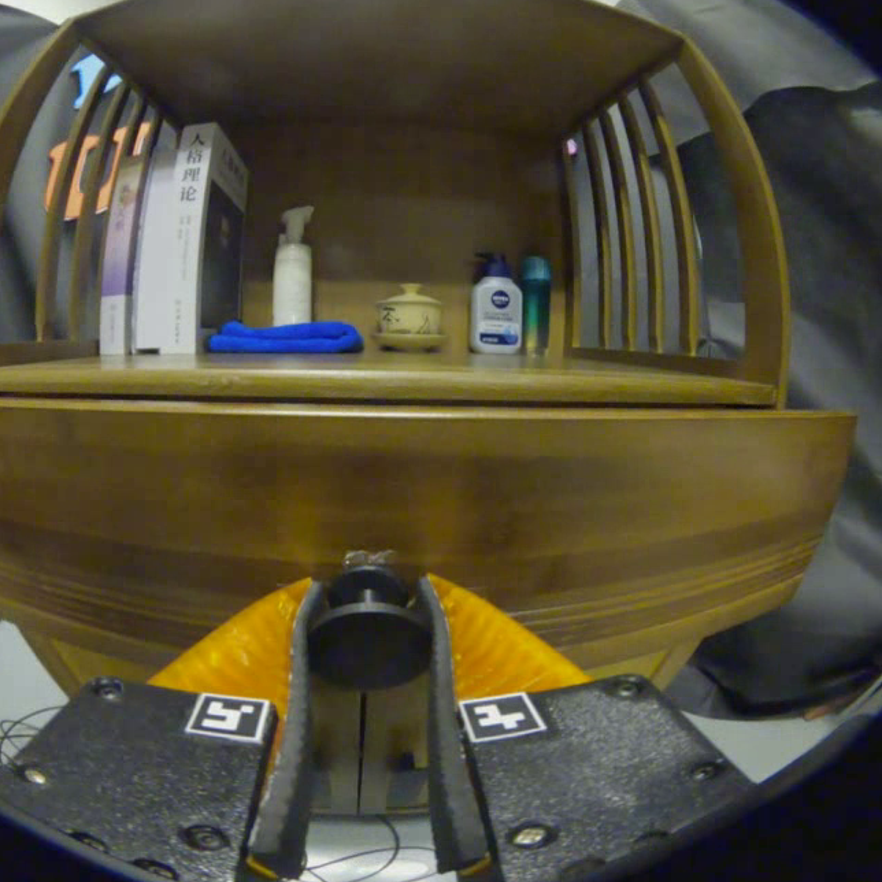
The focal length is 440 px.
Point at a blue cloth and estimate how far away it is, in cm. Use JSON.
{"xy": [306, 337], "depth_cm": 39.3}
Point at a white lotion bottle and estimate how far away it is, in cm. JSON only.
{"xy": [293, 275], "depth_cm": 47.2}
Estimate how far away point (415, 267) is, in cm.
51.5
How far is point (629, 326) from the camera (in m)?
0.38
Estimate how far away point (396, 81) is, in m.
0.36
